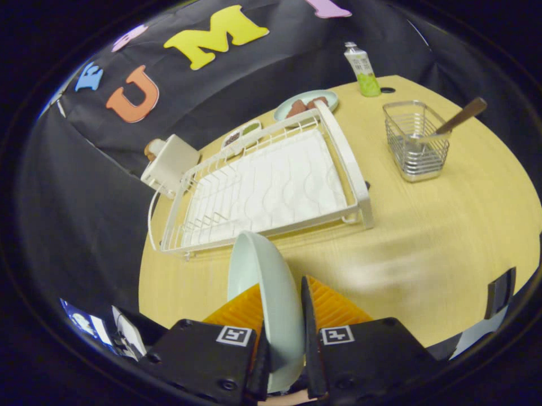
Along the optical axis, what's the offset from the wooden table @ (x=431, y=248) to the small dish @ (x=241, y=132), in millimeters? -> Around 422 mm.
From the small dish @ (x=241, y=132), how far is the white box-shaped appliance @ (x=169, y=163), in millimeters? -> Around 269 mm.
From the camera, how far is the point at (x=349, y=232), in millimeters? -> Around 231 mm.
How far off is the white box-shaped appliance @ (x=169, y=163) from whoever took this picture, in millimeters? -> Around 511 mm.
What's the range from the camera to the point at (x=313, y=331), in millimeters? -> Around 67 mm.
